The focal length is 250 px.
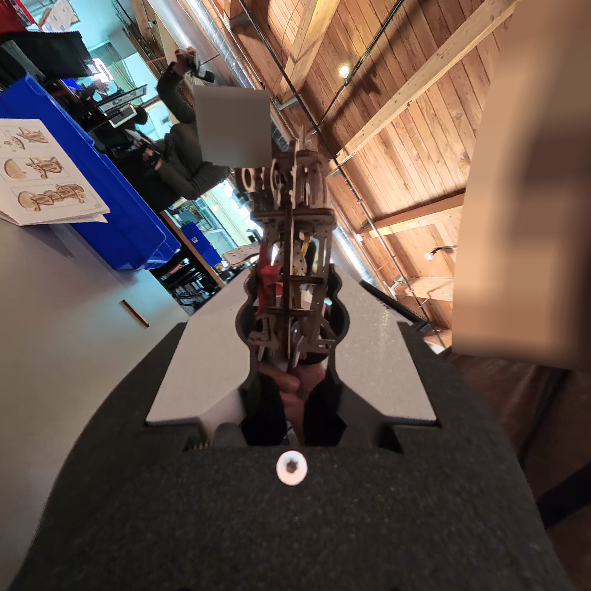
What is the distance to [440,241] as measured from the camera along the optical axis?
3562mm

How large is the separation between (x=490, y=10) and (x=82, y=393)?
8.832 ft

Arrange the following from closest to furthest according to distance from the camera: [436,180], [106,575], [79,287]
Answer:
[106,575], [79,287], [436,180]

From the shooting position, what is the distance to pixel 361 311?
100 millimetres

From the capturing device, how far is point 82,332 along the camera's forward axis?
9.36 inches

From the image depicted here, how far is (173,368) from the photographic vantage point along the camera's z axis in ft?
0.246

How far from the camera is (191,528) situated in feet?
0.138

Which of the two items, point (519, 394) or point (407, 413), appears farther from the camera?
point (519, 394)

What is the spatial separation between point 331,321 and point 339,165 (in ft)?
12.555

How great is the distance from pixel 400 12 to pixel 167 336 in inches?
137.51

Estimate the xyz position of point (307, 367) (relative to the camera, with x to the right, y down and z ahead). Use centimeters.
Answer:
(1.2, 7.2, 24.6)

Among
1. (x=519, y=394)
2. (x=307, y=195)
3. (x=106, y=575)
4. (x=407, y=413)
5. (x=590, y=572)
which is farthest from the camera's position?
(x=519, y=394)

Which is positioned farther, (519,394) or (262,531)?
(519,394)

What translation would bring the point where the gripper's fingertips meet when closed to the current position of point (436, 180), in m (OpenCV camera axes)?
(1.707, -1.369, 2.839)

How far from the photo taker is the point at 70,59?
6.116 feet

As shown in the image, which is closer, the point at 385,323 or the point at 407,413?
the point at 407,413

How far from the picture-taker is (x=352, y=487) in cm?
4.7

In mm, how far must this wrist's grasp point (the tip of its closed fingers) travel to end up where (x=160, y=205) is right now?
1717

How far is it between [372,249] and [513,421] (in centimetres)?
474.5

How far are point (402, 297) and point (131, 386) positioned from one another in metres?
5.345

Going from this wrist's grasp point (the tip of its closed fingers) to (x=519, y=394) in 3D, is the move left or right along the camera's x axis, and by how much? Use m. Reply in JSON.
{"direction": "right", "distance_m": 0.214}

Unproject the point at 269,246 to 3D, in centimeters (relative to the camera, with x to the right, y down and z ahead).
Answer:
(-1.4, -2.7, 13.5)

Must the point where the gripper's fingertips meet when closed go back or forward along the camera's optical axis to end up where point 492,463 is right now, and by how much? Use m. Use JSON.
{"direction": "back", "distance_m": 0.099}

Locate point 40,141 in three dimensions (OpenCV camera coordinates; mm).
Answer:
(-334, -202, 325)

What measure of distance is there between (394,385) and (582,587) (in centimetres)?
22.9

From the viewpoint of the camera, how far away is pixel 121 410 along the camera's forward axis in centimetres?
6.4

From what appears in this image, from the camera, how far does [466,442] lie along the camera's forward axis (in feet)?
0.190
